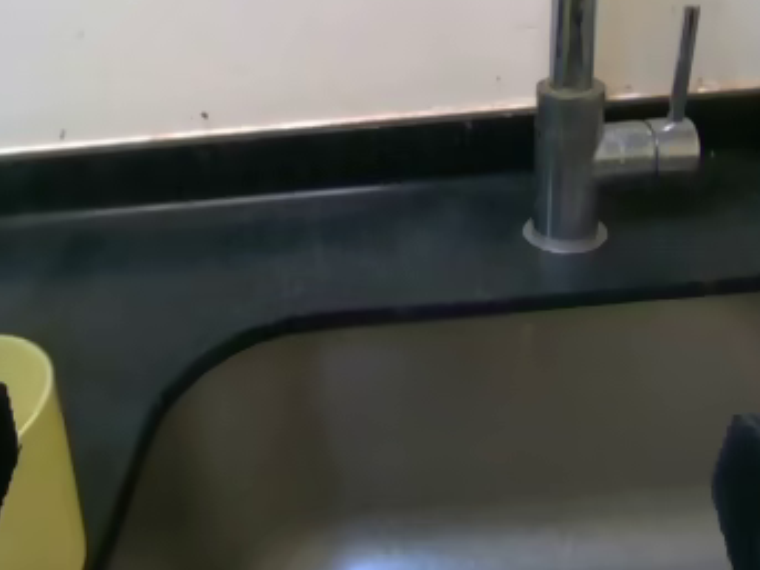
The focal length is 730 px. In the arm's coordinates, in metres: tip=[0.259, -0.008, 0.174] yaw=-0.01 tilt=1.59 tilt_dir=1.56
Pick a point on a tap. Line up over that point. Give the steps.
Tap: at (568, 63)
Spot straight below the gripper: below the image
Offset right in the image ≈ 0.095 m
Offset up in the image ≈ 0.300 m
Image right, in the arm's axes = (cos(yaw), sin(yaw)) = (cos(-0.01), sin(-0.01)) = (1.000, -0.010)
Image up, in the arm's axes = (-sin(yaw), cos(yaw)) = (0.010, 1.000)
Move = offset right * image right + offset up * image up = 0.095 * (1.000, -0.010) + 0.300 * (0.010, 1.000) = (0.098, 0.299) m
Target = tip + move = (0.259, -0.008) + (0.098, 0.299) = (0.357, 0.291) m
Distance to move = sqrt(0.098^2 + 0.299^2) = 0.315 m
Already lined up (within 0.02 m)? 0.315 >= 0.02, so no
